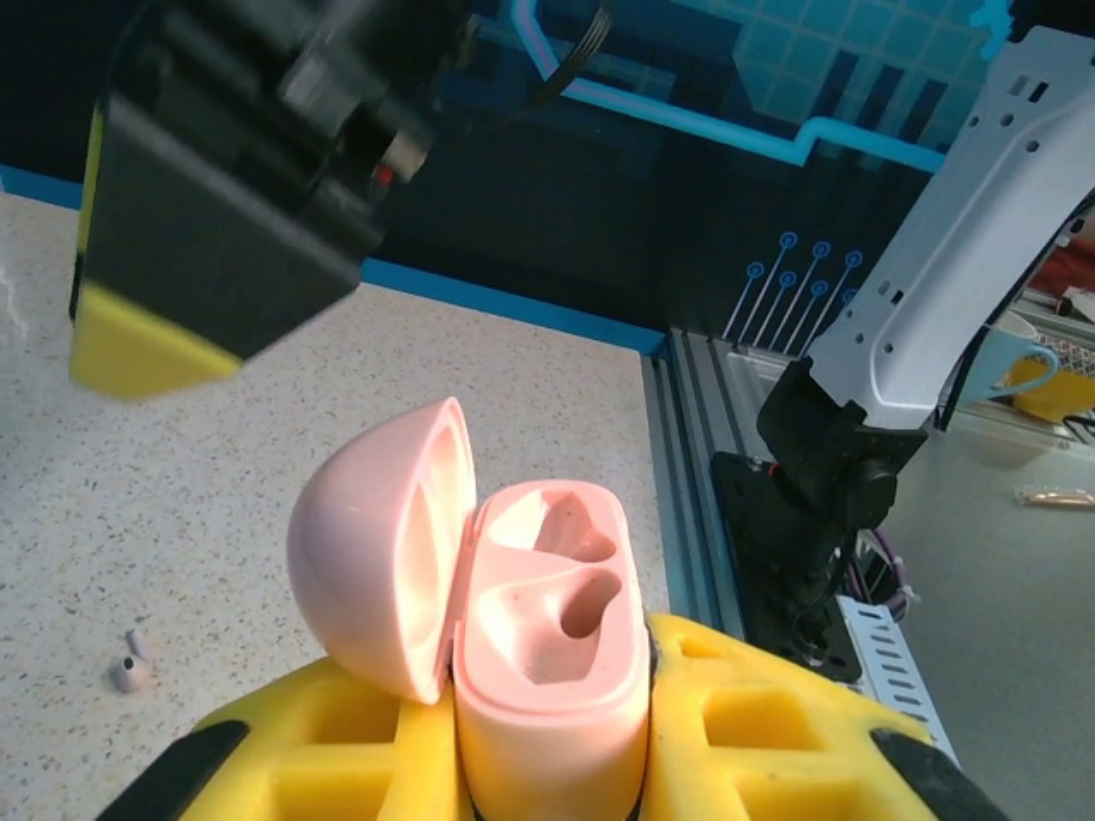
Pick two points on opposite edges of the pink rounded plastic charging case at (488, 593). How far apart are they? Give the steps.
Real span ≈ 4.5 cm
Edges: (346, 445), (644, 756)
Span in the image = √((644 − 346)² + (756 − 445)²) = 431 px
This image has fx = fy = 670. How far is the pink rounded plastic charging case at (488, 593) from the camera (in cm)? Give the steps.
Distance from the camera = focal length × real span ÷ span in the image = 670 × 4.5 ÷ 431 = 7.0 cm
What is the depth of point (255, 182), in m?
0.14
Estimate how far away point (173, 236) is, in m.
0.14
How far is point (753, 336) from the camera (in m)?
0.73
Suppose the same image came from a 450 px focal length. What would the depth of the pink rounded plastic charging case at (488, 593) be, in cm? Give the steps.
Distance from the camera = focal length × real span ÷ span in the image = 450 × 4.5 ÷ 431 = 4.7 cm
